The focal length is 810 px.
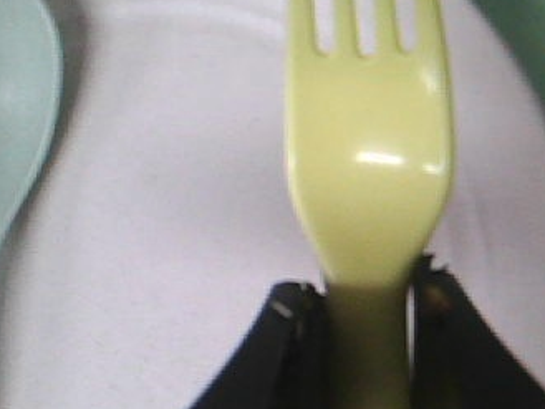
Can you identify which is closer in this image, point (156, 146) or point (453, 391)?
point (453, 391)

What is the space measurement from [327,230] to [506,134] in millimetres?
105

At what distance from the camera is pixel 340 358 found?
0.112m

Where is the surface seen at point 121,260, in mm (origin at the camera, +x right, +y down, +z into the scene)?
(-41, 15, 235)

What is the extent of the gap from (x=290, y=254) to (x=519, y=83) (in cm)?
7.7

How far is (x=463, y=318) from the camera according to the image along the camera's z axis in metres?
0.098

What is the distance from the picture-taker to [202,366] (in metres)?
0.234

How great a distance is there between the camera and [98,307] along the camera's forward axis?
237 millimetres

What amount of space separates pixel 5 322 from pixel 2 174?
0.135ft

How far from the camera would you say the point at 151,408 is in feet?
0.776

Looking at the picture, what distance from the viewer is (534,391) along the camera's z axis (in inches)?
3.25

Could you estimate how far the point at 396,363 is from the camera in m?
0.111

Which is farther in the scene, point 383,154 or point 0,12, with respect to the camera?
point 0,12

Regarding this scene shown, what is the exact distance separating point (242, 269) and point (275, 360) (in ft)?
0.455

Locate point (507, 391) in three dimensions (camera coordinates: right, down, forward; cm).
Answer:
(2.4, 1.9, 8.3)

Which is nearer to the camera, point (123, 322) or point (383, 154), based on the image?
point (383, 154)

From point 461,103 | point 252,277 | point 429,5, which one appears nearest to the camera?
point 429,5

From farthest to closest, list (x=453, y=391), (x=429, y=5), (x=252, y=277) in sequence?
(x=252, y=277)
(x=429, y=5)
(x=453, y=391)

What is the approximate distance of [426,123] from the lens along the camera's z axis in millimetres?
113

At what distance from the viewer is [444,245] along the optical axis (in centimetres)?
22.1

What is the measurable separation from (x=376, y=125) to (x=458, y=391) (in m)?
0.043

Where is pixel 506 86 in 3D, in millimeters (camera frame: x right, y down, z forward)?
(59, -30, 201)

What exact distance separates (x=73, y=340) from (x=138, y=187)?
0.046m
